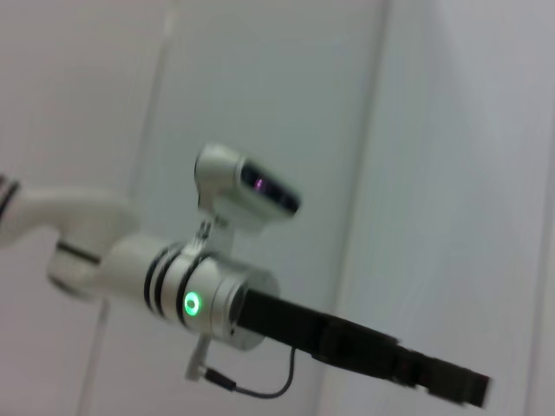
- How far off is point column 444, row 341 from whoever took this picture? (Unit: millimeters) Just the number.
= 698
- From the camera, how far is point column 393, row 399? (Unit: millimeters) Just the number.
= 759
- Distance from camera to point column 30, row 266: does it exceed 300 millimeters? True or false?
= True.
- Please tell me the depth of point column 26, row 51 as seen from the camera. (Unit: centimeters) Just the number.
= 72.9
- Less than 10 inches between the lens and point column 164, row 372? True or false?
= False.
